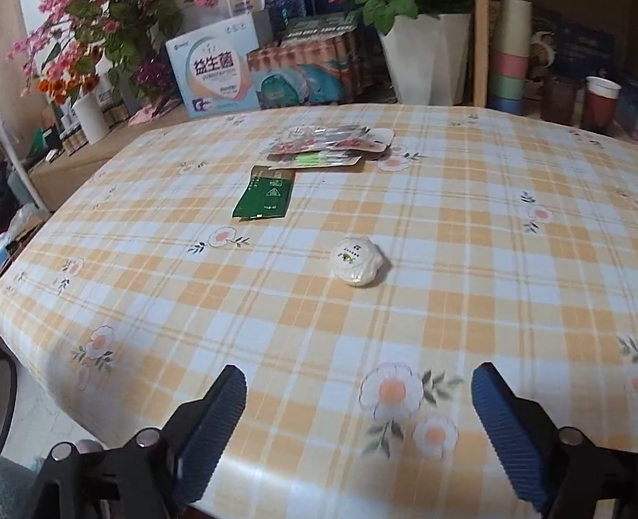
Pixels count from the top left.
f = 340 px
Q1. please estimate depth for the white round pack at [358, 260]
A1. It's roughly 26 centimetres from the lens.

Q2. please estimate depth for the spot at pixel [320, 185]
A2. It's roughly 37 centimetres from the lens.

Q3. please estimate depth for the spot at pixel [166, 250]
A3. It's roughly 34 centimetres from the lens.

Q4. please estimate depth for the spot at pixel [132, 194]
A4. It's roughly 48 centimetres from the lens.

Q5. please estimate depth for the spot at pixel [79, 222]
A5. It's roughly 47 centimetres from the lens.

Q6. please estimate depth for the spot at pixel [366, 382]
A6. It's roughly 20 centimetres from the lens.

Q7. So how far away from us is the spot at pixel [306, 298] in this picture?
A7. Roughly 26 centimetres from the viewpoint.

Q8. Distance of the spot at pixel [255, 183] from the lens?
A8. Roughly 37 centimetres from the viewpoint.

